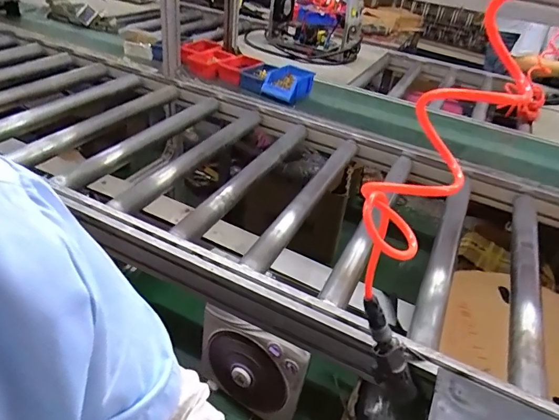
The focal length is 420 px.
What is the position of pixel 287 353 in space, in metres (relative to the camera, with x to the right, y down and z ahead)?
(0.020, 0.354, 1.033)

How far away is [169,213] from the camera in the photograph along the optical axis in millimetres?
1162

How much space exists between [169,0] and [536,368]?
117.9 cm

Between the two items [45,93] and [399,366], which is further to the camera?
[45,93]

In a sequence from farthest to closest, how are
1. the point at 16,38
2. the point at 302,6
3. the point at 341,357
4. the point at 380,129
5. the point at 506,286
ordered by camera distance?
the point at 302,6
the point at 16,38
the point at 380,129
the point at 506,286
the point at 341,357

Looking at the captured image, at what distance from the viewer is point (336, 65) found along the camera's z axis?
5.118 feet

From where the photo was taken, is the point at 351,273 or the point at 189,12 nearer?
the point at 351,273

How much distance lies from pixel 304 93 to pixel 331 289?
73.1cm

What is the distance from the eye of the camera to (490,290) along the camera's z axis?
0.946 metres

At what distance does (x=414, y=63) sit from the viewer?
1.780 m

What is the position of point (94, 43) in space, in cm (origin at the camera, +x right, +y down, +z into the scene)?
(-63.6, -57.1, 143.9)

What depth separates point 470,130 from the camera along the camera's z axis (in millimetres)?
1214

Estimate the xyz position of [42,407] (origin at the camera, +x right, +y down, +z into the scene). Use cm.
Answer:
(-11.9, 9.9, 21.0)

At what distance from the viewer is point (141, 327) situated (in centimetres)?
31.5

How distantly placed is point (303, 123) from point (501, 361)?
0.741 m

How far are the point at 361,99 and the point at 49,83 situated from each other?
1.054 m

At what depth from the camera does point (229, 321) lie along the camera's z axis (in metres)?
1.112

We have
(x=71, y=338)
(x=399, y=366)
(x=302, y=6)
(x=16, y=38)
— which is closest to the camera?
(x=71, y=338)

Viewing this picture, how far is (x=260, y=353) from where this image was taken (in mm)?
1101

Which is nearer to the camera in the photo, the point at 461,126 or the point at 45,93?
the point at 461,126

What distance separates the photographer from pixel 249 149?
2063 mm

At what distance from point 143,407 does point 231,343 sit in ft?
2.821

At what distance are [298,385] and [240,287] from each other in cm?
52.1
